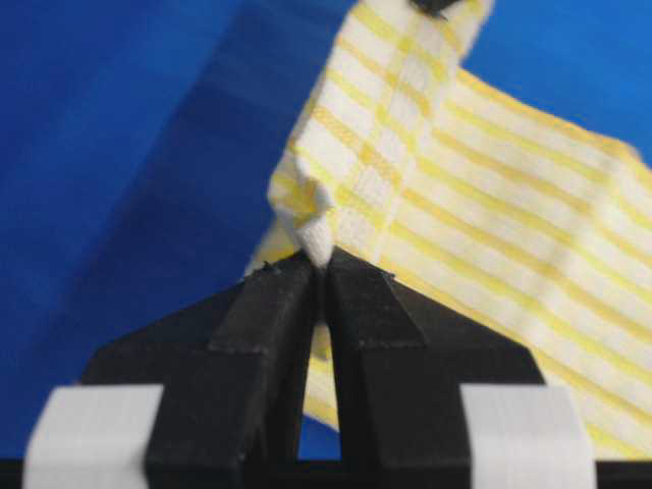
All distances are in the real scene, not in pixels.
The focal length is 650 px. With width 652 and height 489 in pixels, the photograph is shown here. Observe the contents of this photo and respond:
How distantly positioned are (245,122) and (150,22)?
0.050 m

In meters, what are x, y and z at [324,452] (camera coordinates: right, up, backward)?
(0.003, -0.064, -0.194)

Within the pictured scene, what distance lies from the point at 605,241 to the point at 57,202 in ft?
0.596

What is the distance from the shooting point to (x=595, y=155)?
0.752 ft

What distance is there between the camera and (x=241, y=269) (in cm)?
20.7

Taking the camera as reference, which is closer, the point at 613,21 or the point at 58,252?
the point at 58,252

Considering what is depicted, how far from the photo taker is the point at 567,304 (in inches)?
8.34

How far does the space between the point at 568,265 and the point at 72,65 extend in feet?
0.590

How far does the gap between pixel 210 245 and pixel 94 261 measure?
3.6 centimetres

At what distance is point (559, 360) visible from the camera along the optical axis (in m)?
0.206

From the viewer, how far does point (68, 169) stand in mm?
209

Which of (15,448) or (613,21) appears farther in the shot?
(613,21)

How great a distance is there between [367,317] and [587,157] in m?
0.167

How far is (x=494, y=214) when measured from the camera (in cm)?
21.7

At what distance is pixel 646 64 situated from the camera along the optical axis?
25.5cm

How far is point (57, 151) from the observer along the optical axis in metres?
0.210

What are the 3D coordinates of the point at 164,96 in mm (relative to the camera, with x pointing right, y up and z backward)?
(-51, 49, -221)

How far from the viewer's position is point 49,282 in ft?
0.650

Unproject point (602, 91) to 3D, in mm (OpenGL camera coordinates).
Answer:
(111, 57, -249)

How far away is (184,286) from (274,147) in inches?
2.22

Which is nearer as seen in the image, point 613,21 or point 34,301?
point 34,301
